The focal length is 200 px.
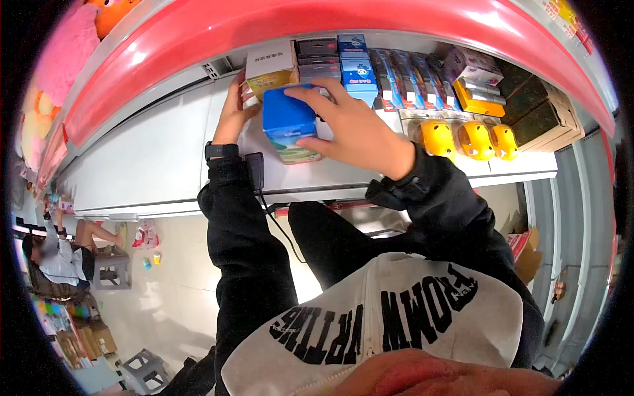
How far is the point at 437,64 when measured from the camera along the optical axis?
410mm

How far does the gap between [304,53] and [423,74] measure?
310 millimetres

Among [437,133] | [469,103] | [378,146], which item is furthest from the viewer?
[469,103]

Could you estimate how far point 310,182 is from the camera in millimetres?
399

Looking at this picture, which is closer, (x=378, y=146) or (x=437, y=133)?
(x=378, y=146)

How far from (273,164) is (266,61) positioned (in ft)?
0.657

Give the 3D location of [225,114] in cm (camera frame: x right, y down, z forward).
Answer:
(-17.5, -13.7, 32.4)

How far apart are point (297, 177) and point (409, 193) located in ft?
0.727

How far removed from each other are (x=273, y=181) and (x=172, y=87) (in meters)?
0.399

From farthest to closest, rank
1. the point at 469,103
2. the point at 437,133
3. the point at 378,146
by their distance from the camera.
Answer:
the point at 469,103, the point at 437,133, the point at 378,146

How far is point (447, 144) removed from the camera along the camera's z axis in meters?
0.328

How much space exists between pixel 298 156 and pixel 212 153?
0.163m

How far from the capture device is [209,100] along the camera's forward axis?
430 mm

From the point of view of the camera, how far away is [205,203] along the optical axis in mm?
326

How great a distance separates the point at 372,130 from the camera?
0.225 metres

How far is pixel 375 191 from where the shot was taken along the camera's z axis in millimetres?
283

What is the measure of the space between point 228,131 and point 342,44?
11.22 inches

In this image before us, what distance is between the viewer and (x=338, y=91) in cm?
23.3

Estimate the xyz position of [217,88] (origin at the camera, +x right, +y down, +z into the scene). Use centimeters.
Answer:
(-27.4, -26.5, 43.6)

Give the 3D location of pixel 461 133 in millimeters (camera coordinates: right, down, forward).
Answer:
(318, -129, 369)

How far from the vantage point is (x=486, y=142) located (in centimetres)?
31.7
